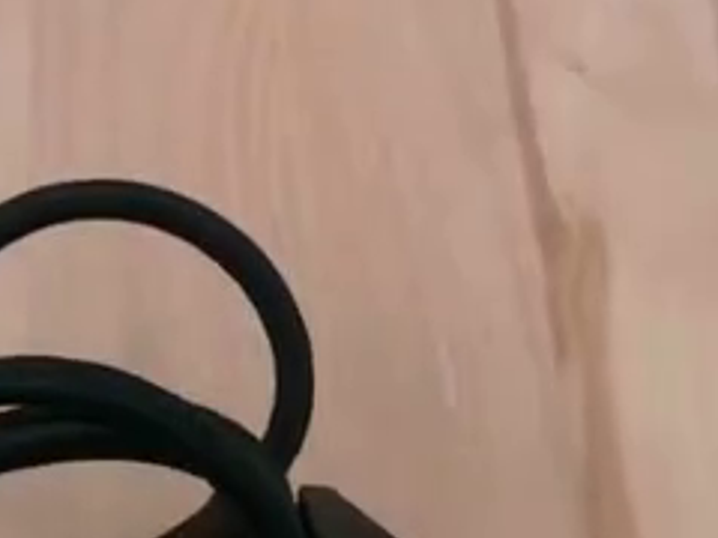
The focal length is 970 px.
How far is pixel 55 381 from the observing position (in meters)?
0.09

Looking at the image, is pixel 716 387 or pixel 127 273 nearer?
pixel 127 273

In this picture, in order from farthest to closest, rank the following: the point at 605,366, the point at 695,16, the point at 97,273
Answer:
1. the point at 695,16
2. the point at 605,366
3. the point at 97,273

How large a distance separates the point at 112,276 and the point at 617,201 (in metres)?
0.10

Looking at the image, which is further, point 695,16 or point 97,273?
point 695,16

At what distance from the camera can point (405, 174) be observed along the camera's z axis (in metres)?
0.19

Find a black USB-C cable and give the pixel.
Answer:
[52, 402]

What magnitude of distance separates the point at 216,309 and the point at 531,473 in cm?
6.2

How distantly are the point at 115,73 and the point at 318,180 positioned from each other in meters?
0.04

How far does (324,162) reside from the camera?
184 millimetres

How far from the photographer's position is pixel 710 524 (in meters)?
0.18

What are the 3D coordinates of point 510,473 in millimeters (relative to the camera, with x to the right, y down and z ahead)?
(26, 36, 174)

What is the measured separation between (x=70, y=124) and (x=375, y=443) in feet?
0.26

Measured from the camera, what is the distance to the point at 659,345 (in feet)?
0.62

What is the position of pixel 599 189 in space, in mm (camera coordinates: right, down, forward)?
(44, -14, 198)

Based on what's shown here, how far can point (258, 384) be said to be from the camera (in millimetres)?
167

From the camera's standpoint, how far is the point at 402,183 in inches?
7.36

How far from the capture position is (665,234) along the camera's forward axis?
0.20m
